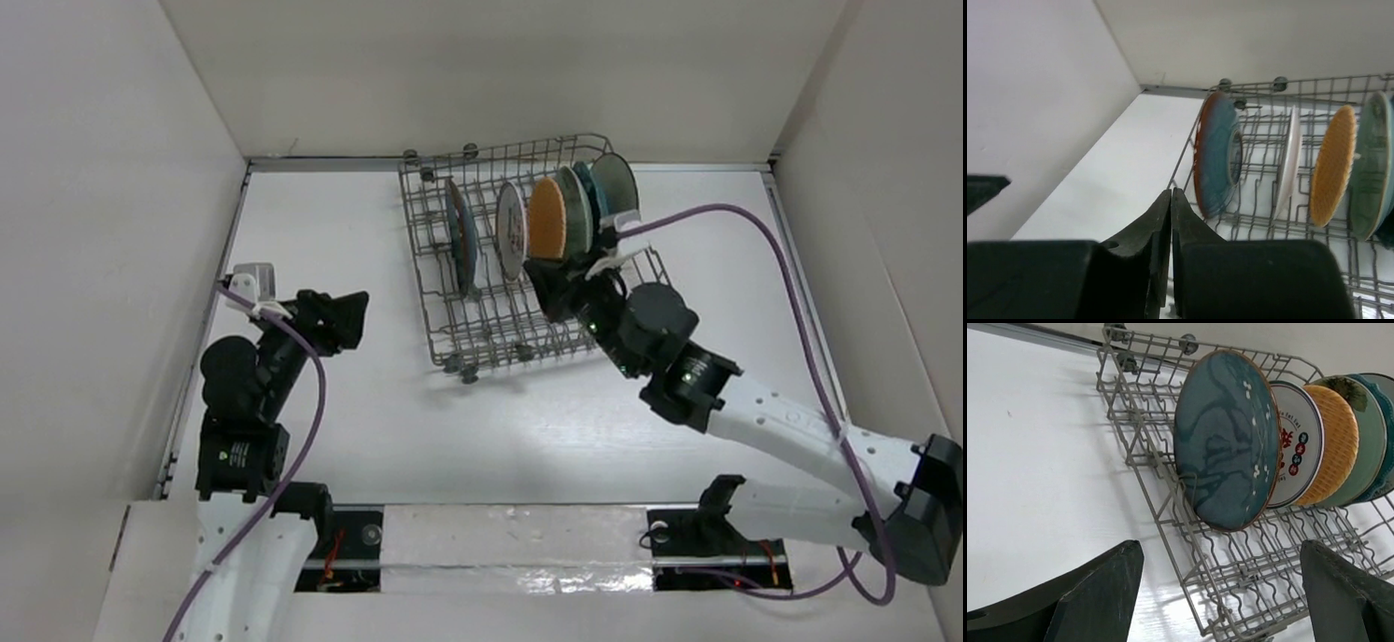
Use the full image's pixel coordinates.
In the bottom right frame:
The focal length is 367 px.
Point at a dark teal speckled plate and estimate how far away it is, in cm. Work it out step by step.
Position in the image: (1224, 438)
Edges: (1226, 350), (1226, 531)
Apparent size = 531 - 350 = 181 px
Actual size ≈ 20.8 cm
Distance = focal length * actual size / apparent size = 367 * 20.8 / 181 = 42.2 cm
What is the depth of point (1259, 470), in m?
0.387
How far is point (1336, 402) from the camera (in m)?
0.505
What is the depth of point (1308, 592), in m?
0.138
